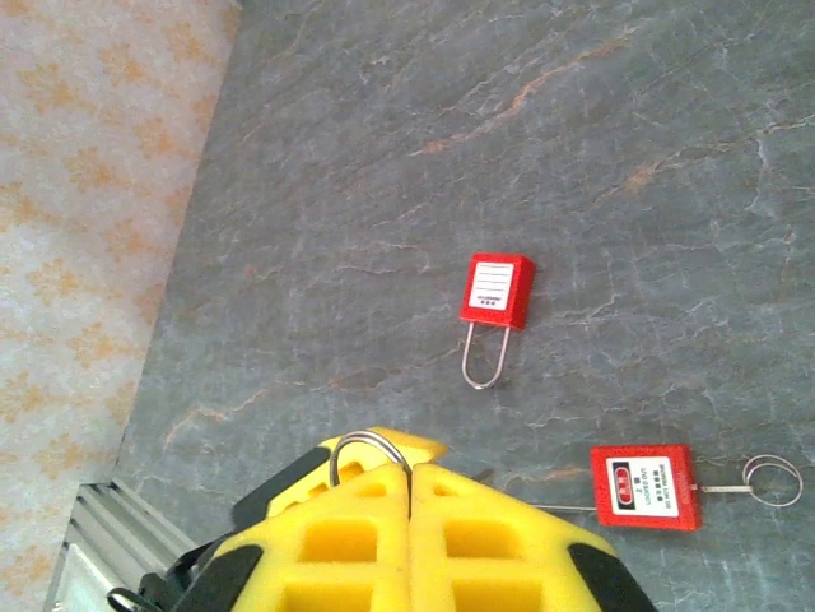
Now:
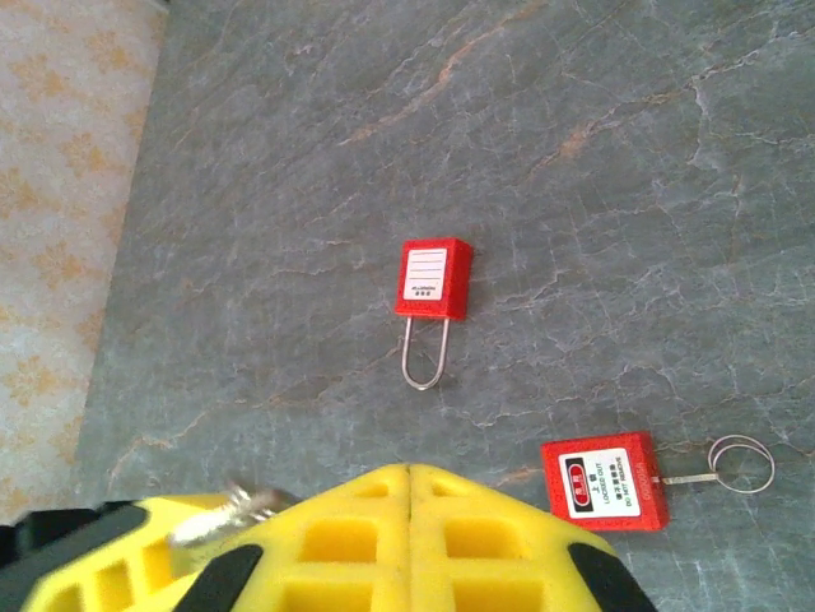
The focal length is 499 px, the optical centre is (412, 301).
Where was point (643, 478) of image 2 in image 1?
[683, 485]
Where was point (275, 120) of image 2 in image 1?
[347, 125]
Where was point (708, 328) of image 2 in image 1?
[751, 358]
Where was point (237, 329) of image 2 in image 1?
[299, 317]
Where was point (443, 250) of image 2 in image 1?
[510, 265]
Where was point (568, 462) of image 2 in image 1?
[615, 465]
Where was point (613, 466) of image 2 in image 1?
[656, 471]
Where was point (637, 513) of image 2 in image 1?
[675, 514]
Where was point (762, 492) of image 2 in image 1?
[789, 507]
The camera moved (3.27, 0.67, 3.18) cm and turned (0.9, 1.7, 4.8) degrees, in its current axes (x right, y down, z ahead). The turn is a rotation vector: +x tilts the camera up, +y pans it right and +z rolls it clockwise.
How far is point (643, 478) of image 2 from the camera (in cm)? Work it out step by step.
Match in image 1: (683, 485)
Lens distortion: small
Corrected for the turn = (683, 485) rotated by (-0.9, -1.7, -4.8) degrees = (680, 468)
Parallax in x = 680 - 643 = 37 px
Pixels from centre = 680 - 412 = 268 px
Depth = (focal length · move right - pixels from centre · move ahead) / parallax = (499 · 3.27 - 268 · 3.18) / 37 = (1631.73 - 852.24) / 37 = 779.49 / 37 = 21.1 cm
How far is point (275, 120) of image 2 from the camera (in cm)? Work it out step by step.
Match in image 1: (347, 125)
Lens distortion: small
Corrected for the turn = (347, 125) rotated by (-0.9, -1.7, -4.8) degrees = (318, 140)
Parallax in x = 318 - 275 = 43 px
Pixels from centre = 318 - 412 = -94 px
Depth = (focal length · move right - pixels from centre · move ahead) / parallax = (499 · 3.27 - (-94) · 3.18) / 43 = (1631.73 - (-298.92)) / 43 = 1930.65 / 43 = 44.9 cm
